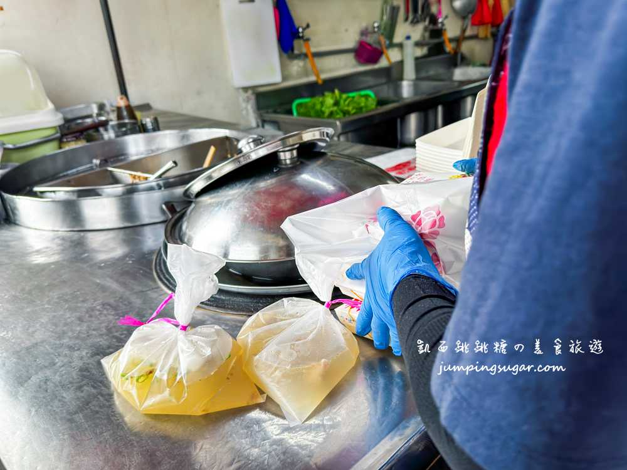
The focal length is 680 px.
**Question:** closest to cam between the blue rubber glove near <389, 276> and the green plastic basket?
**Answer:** the blue rubber glove

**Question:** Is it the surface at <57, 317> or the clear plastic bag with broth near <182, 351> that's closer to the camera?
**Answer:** the clear plastic bag with broth near <182, 351>

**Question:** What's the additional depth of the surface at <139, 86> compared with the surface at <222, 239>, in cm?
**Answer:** 160.6 cm

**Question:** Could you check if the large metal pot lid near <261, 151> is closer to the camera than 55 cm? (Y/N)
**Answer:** N

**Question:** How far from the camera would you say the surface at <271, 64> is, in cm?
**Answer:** 286.2 cm

